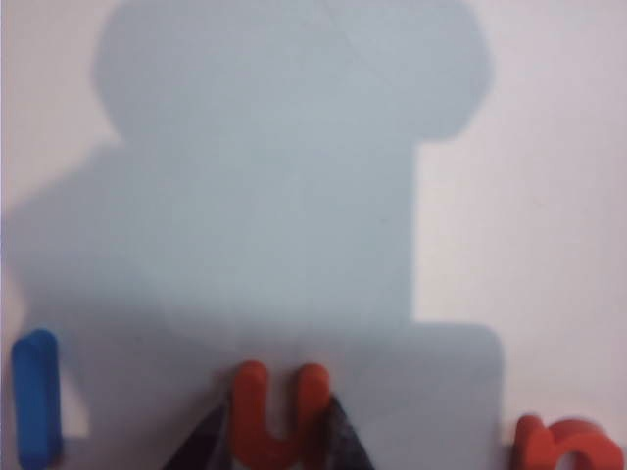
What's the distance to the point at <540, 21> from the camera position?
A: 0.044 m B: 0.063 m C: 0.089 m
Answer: C
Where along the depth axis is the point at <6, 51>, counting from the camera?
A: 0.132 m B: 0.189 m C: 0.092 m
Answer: C
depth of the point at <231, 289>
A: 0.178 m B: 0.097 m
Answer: B
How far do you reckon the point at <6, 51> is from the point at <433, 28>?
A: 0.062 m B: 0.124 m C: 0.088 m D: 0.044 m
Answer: C
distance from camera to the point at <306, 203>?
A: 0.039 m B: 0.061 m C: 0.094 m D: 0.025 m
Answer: C
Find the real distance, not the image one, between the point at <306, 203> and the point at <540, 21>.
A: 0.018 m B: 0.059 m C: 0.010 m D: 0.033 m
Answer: B
